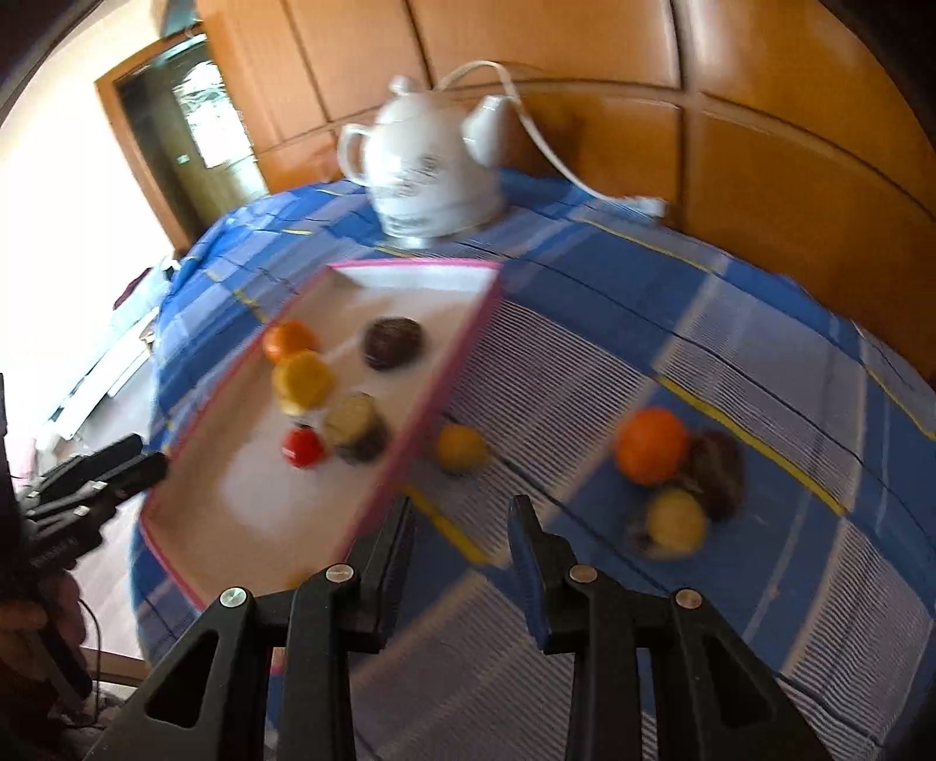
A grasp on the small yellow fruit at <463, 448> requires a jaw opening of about 28 millimeters.
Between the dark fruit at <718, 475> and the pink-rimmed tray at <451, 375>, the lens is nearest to the dark fruit.
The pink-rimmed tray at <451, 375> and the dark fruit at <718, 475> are 156 millimeters apart.
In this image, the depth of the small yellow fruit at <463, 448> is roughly 182 millimeters.
